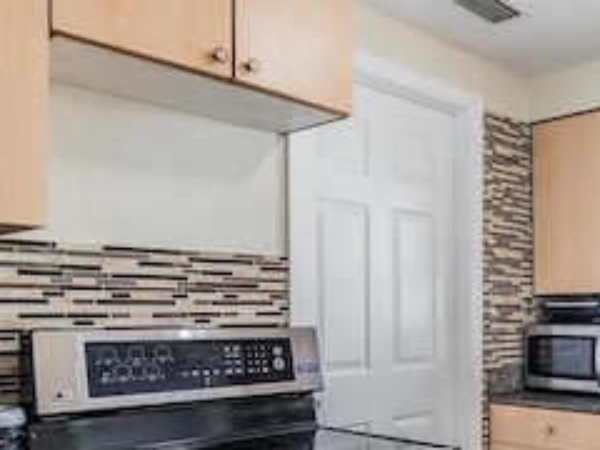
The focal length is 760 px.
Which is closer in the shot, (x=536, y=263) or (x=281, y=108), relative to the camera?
(x=281, y=108)

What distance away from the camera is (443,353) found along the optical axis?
9.52ft

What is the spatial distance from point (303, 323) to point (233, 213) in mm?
399

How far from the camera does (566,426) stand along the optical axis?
2591 millimetres

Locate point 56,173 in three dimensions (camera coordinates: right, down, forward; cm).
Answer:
(-56, -11, 208)

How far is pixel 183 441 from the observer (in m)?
1.94

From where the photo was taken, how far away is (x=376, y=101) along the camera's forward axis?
284 centimetres

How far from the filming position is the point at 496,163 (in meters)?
3.13

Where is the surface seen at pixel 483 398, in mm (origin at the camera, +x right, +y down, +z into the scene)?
(721, 686, 2889)

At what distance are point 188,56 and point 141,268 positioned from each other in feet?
1.96

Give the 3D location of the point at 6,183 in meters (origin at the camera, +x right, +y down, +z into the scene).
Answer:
(-0.53, -0.06, 1.64)

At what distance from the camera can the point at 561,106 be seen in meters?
3.21

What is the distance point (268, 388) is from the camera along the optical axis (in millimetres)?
2121

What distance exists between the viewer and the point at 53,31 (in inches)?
68.1

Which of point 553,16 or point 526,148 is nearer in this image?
point 553,16

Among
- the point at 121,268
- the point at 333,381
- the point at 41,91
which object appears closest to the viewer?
the point at 41,91

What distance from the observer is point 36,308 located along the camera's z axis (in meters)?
2.01

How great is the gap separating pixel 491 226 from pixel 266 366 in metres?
1.31

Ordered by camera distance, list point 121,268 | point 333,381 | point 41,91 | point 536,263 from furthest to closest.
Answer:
point 536,263 → point 333,381 → point 121,268 → point 41,91

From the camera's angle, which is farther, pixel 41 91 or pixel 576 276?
pixel 576 276

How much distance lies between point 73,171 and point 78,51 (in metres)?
0.37

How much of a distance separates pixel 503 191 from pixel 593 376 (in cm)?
88

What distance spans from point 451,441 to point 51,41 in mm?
1976
